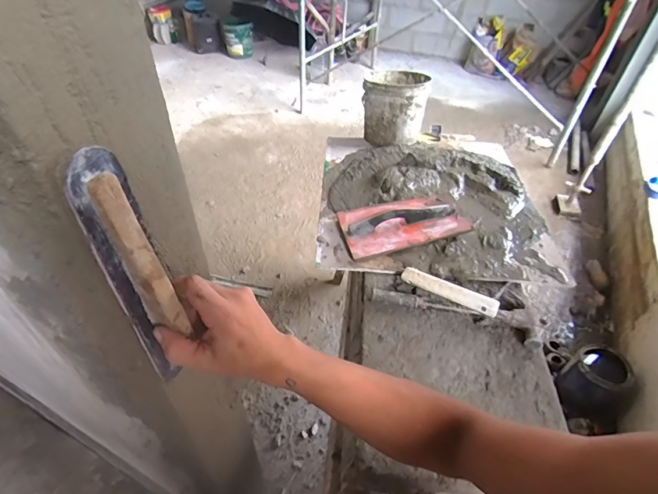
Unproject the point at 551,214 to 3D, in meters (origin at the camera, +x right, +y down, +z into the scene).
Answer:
(1.222, -0.180, 2.232)

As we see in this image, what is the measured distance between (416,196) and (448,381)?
489mm

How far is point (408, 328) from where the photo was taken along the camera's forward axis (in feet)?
2.57

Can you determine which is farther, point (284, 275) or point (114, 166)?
point (284, 275)

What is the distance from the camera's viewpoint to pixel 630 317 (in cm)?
161.1

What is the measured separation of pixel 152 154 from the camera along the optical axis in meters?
0.28

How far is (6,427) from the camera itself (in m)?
1.43

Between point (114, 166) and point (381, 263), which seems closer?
point (114, 166)

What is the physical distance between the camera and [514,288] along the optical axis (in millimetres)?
877

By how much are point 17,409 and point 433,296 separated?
1702 millimetres

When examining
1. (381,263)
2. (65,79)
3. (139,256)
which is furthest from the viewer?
(381,263)

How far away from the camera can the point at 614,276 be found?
1.92m

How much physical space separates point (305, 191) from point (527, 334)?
1875mm

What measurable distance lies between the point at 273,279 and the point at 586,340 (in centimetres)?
136.1

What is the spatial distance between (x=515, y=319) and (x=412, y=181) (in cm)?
44.1

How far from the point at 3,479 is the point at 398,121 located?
70.42 inches

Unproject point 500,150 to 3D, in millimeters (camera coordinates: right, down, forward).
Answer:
(531, -300, 1255)

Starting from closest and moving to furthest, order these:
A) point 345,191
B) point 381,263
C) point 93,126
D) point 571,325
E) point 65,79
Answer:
point 65,79 → point 93,126 → point 381,263 → point 345,191 → point 571,325

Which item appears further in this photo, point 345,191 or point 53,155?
point 345,191

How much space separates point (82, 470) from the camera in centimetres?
130.8

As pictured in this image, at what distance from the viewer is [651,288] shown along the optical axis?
166.5 centimetres

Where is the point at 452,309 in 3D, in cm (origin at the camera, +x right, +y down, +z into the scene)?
(24.7, 12.7, 80.6)

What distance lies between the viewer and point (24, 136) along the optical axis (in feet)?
0.66
